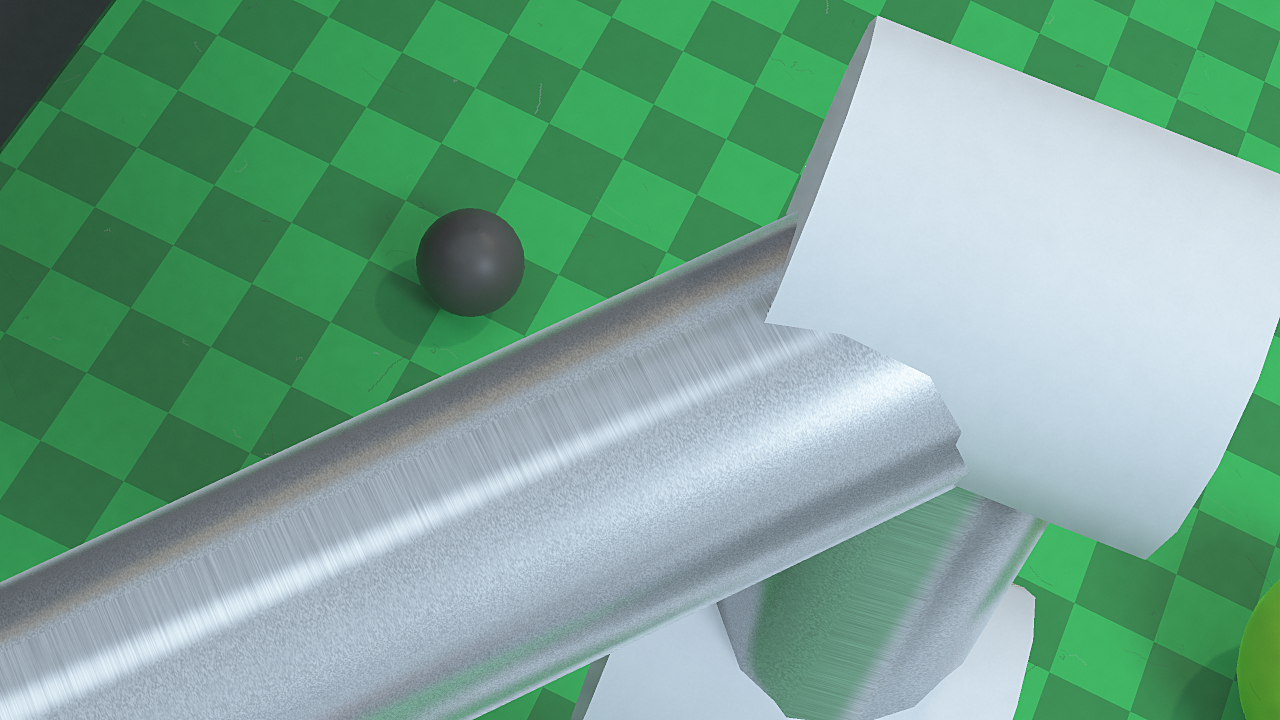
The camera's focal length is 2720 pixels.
**Question:** Could you tell me how far apart the surface at x=502, y=615 and the ball seen at x=470, y=262 really are (inches)?
**Answer:** 14.5

**Question:** Distance between the surface at x=1087, y=321 and the surface at x=503, y=711 please
Measure in inches.
**Answer:** 13.9

**Question:** Depth of the surface at x=650, y=272 from the viewer (inches)?
**Answer:** 35.7

**Question:** Where along the depth axis is the ball seen at x=470, y=262, counting from the camera (inches)?
**Answer:** 33.6

**Question:** Is the surface at x=86, y=522 out past 60 in from the camera? True or false?
**Answer:** False.

